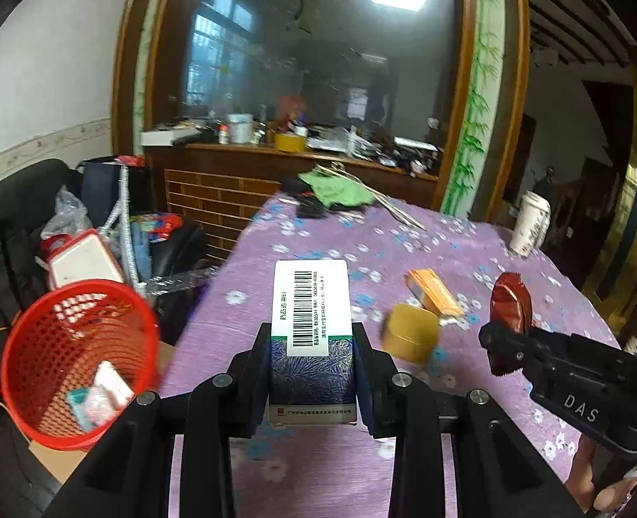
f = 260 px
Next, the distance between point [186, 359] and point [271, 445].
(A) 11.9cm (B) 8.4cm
(A) 11.9cm
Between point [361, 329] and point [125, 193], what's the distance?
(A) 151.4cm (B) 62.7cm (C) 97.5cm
(C) 97.5cm
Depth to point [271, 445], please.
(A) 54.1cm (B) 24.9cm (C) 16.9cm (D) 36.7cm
(C) 16.9cm
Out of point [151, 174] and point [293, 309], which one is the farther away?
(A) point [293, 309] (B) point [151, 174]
(B) point [151, 174]
